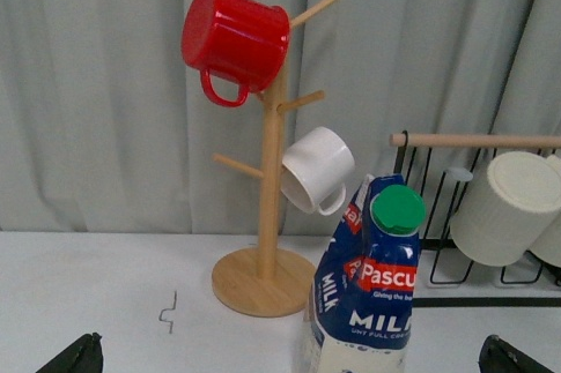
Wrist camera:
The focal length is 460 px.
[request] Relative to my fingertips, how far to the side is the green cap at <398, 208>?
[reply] 87 millimeters right.
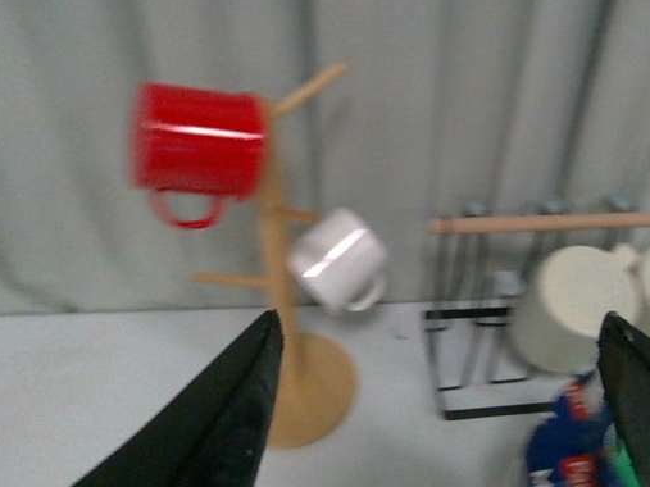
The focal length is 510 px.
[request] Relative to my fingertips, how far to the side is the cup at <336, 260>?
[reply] 46 millimeters left.
